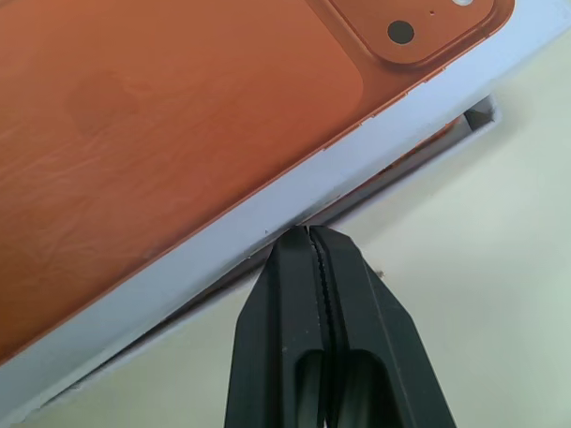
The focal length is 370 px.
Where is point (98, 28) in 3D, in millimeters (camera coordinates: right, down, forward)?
(-49, -49, 94)

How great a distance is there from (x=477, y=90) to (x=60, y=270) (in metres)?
0.109

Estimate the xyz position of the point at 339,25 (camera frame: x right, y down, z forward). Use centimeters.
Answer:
(1.4, -5.0, 9.8)

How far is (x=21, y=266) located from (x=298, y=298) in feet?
0.221

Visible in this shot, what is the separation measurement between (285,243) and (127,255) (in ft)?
0.126

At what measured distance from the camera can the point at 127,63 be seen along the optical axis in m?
0.094

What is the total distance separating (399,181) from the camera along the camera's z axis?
0.427 feet

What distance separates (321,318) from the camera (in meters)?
0.065

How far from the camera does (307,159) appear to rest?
86mm

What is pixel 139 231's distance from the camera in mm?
88

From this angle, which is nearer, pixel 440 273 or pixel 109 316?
pixel 109 316

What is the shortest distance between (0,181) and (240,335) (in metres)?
0.073

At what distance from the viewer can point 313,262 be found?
0.254ft

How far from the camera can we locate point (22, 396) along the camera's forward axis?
7.7 cm

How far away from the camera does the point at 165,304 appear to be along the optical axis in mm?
81

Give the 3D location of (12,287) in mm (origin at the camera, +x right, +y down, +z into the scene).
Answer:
(-64, 17, 85)

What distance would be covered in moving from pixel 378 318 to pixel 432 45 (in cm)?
7.2

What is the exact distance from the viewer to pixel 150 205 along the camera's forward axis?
0.089m

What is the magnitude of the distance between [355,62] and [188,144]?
0.159 ft
